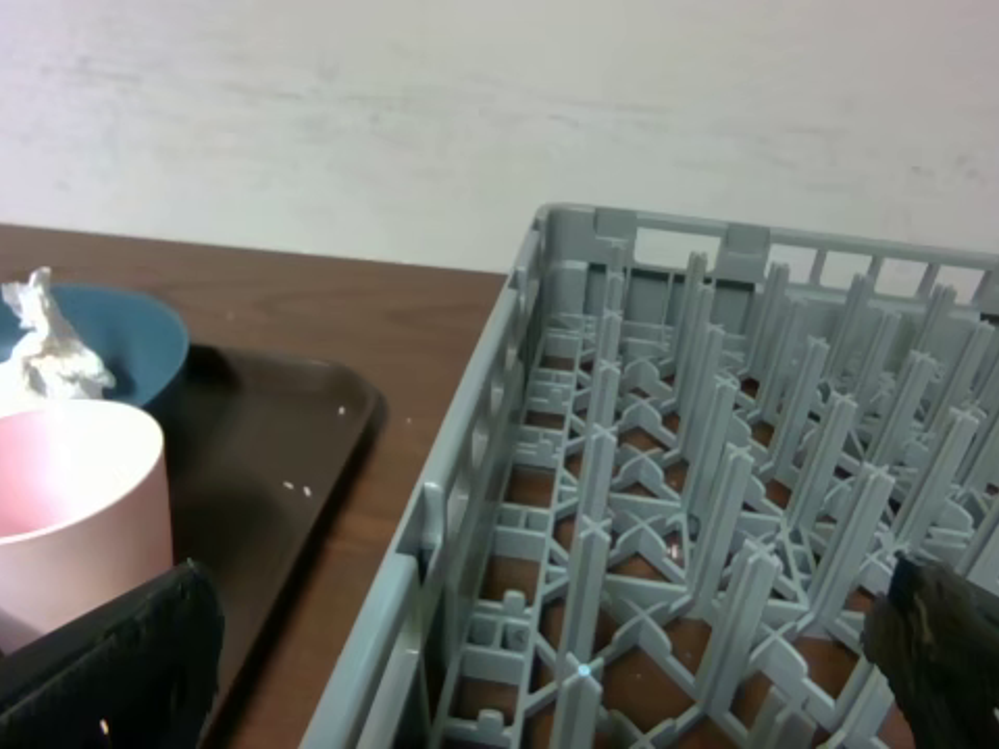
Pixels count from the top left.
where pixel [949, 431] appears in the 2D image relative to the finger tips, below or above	above
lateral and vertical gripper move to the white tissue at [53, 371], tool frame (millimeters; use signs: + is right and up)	[-260, -77]
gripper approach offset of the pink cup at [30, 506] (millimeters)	140
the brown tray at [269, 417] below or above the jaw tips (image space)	above
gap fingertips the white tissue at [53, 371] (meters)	0.369
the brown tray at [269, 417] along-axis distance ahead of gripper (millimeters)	283
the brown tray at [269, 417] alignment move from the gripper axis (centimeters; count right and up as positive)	[-16.4, -12.1]
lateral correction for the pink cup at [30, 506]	left
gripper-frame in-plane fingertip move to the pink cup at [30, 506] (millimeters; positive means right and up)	[-197, -83]
